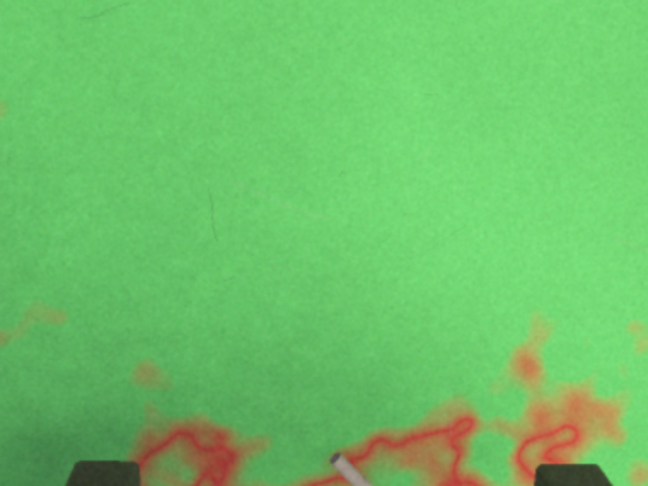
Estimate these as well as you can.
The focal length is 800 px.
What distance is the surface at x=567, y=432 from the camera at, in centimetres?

About 18.2 cm from the camera.

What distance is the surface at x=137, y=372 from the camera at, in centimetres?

About 16.6 cm from the camera.

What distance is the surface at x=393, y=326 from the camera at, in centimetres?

About 16.9 cm from the camera.

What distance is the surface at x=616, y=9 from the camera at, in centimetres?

About 15.3 cm from the camera.

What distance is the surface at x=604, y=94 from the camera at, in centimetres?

About 15.8 cm from the camera.

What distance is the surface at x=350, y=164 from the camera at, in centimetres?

About 15.7 cm from the camera.

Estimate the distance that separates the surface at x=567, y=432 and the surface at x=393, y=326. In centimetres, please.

The distance is about 4.8 cm.

